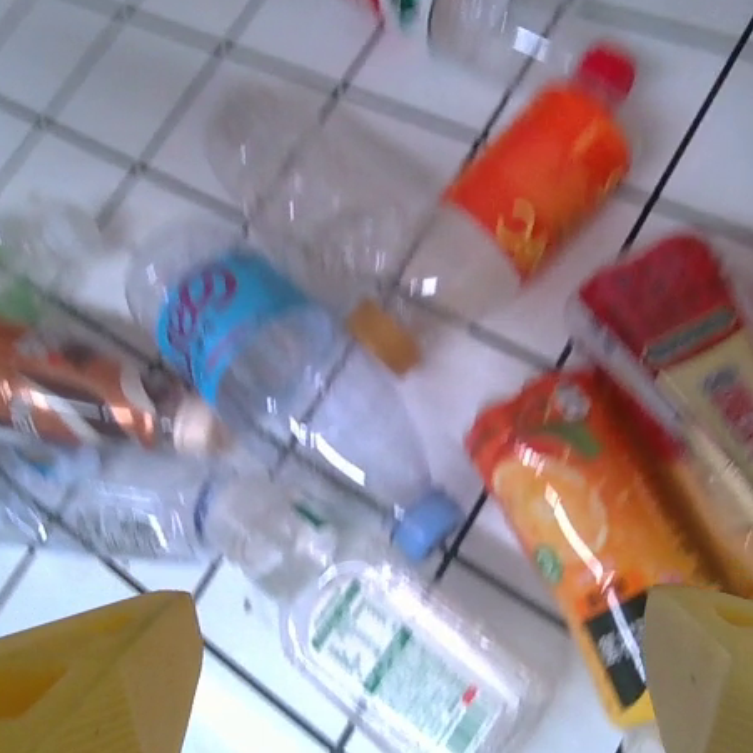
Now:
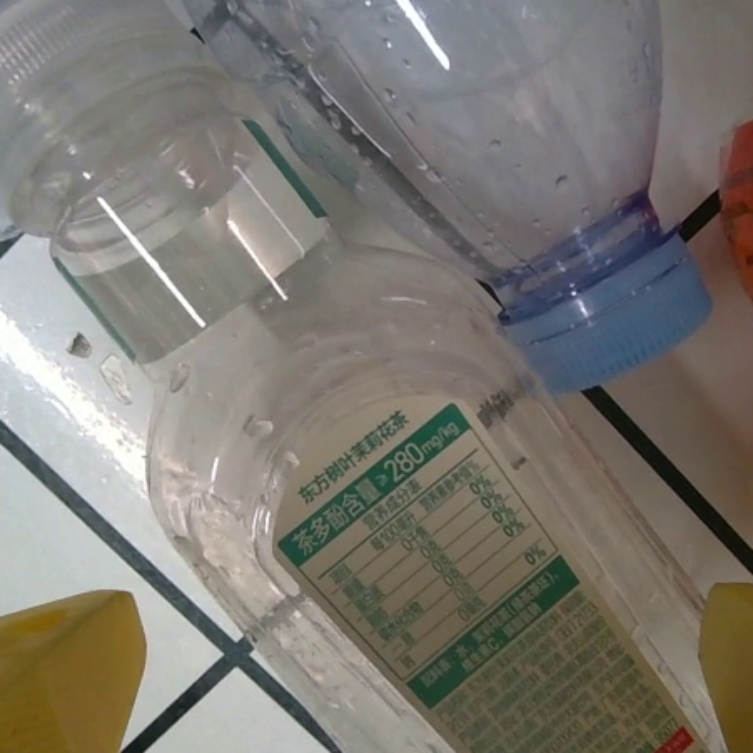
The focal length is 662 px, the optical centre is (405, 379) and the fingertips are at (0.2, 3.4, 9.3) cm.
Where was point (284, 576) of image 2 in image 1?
[315, 659]
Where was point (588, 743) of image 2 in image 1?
[434, 698]
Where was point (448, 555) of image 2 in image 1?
[364, 635]
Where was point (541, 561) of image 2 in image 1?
[397, 629]
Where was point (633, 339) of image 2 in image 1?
[429, 531]
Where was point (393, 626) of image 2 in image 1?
[352, 664]
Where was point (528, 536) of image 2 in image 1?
[390, 621]
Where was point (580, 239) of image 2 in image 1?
[406, 499]
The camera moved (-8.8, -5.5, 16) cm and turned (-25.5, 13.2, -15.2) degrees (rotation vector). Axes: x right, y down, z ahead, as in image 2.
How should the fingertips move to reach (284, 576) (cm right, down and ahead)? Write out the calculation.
In image 1: (315, 659)
Lens distortion: small
Corrected for the turn = (315, 659) rotated by (25.5, -13.2, 15.2) degrees = (131, 306)
Shift in y = 306 - 576 = -270 px
Pixels from centre = 306 - 379 = -73 px
Depth = (focal length · move down - pixels from centre · move ahead) / shift = (662 · (-5.5) - (-73) · 16) / (-270) = (-3641 - (-1168)) / (-270) = -2473 / (-270) = 9.2 cm
Right of the camera = (x - centre x) · depth / focal length = (284 - 405) · 9.2 / 662 = -1.7 cm
Down from the camera = (y - centre y) · depth / focal length = (576 - 379) · 9.2 / 662 = 2.7 cm
Offset = (right, down, depth) - fingertips = (-1.7, 2.7, 9.2) - (0.2, 3.4, 9.3) = (-1.9, -0.7, -0.1) cm
Between the fingers? yes
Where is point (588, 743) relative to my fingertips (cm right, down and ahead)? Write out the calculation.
In image 1: (434, 698)
Lens distortion: small
Corrected for the turn = (434, 698) rotated by (25.5, -13.2, 15.2) degrees = (243, 365)
Shift in y = 365 - 743 = -378 px
Pixels from centre = 365 - 379 = -14 px
Depth = (focal length · move down - pixels from centre · move ahead) / shift = (662 · (-5.5) - (-14) · 16) / (-378) = (-3641 - (-224)) / (-378) = -3417 / (-378) = 9.0 cm
Right of the camera = (x - centre x) · depth / focal length = (588 - 405) · 9.0 / 662 = 2.5 cm
Down from the camera = (y - centre y) · depth / focal length = (743 - 379) · 9.0 / 662 = 4.9 cm
Offset = (right, down, depth) - fingertips = (2.5, 4.9, 9.0) - (0.2, 3.4, 9.3) = (2.3, 1.5, -0.3) cm
Between the fingers? maybe
